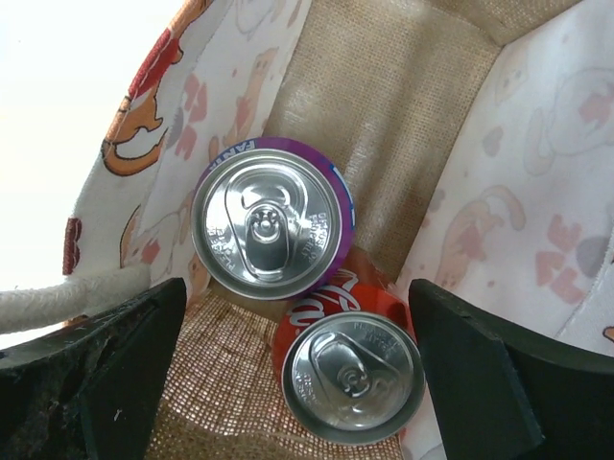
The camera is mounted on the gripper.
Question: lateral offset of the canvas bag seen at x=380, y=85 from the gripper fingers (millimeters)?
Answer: 50mm right

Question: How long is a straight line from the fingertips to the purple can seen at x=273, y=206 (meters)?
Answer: 0.035m

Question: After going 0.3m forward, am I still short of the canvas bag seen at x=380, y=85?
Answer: no

